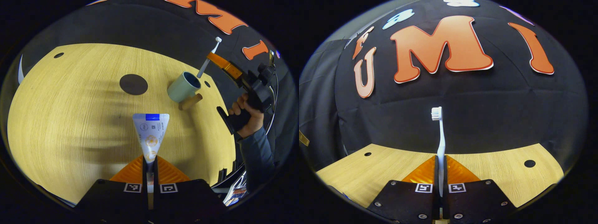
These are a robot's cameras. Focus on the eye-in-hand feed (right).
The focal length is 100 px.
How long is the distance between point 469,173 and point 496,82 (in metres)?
0.297

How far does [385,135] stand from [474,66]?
584 mm

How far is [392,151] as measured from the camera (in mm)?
482

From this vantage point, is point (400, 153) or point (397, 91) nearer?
point (397, 91)

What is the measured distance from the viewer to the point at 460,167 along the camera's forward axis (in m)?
0.105

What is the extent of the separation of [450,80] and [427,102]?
12.0 cm

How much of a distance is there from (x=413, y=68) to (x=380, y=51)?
24.3 centimetres

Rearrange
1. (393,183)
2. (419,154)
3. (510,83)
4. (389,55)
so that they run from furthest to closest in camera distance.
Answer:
(419,154), (389,55), (510,83), (393,183)

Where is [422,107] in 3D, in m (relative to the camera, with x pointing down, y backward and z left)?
(-0.020, -0.370, 0.099)

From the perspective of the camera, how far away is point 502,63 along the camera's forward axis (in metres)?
0.252

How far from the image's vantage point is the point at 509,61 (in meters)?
0.243

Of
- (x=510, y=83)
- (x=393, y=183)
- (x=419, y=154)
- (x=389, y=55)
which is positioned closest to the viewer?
(x=393, y=183)

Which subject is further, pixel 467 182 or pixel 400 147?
pixel 400 147

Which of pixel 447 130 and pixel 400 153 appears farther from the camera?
pixel 400 153

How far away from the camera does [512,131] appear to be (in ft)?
1.107

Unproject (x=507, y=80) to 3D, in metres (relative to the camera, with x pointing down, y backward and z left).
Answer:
(-0.117, -0.271, -0.197)

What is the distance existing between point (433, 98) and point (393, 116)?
0.229 meters

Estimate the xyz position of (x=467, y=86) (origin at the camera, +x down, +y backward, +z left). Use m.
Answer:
(-0.092, -0.308, -0.063)

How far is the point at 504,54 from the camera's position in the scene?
0.236m

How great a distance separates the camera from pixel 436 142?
0.424m

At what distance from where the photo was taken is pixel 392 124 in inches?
17.25

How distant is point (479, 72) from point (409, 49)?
0.269 m

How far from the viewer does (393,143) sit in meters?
0.492
